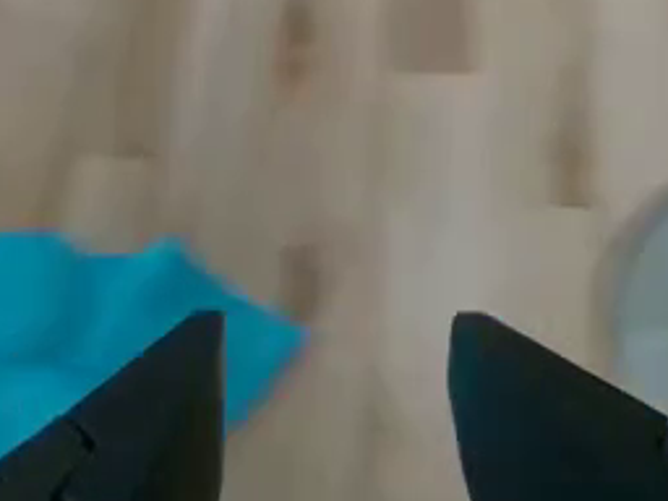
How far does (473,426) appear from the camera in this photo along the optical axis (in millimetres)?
99

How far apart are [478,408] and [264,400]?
0.25 metres

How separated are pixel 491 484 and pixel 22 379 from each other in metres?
0.27

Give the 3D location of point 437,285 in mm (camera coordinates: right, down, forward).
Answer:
(41, 14, 348)

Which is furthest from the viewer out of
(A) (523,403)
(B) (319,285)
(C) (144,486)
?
(B) (319,285)

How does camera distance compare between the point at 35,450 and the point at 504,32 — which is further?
the point at 504,32

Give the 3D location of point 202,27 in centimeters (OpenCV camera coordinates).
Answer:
(-6.5, -10.9, 40.6)

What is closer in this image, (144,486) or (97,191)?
(144,486)

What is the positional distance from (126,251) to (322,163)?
94 millimetres

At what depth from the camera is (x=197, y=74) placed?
15.59 inches

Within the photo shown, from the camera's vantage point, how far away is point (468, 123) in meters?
0.37

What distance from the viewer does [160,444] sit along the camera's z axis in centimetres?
6.8

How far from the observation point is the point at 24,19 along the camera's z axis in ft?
1.37

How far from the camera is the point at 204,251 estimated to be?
0.36 meters

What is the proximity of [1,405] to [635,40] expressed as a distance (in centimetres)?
31.0

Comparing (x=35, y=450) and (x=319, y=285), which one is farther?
(x=319, y=285)

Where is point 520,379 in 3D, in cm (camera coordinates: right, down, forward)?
(1.8, 1.3, 8.7)

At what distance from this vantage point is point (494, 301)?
343 millimetres

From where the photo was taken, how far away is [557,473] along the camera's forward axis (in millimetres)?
79

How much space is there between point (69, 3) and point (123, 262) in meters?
0.15

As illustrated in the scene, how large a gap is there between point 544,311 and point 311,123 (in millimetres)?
129

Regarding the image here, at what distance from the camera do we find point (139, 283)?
33.5cm

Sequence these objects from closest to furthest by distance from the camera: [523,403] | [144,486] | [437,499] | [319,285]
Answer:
[144,486], [523,403], [437,499], [319,285]
